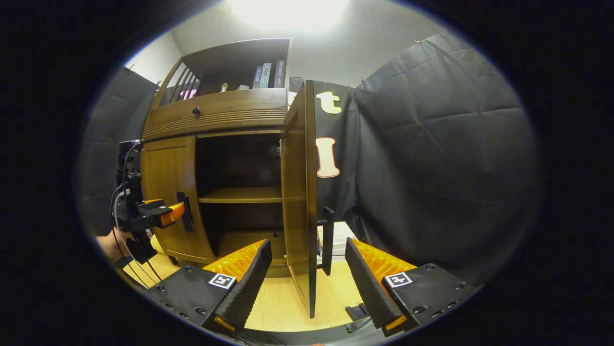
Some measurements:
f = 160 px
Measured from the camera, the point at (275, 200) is 44.3 cm away.
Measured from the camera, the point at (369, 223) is 92.7 cm away.
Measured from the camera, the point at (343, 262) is 56.9 cm away.
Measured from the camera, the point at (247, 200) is 43.5 cm away.
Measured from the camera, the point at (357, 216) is 107.0 cm away.
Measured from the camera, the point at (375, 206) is 89.0 cm away.
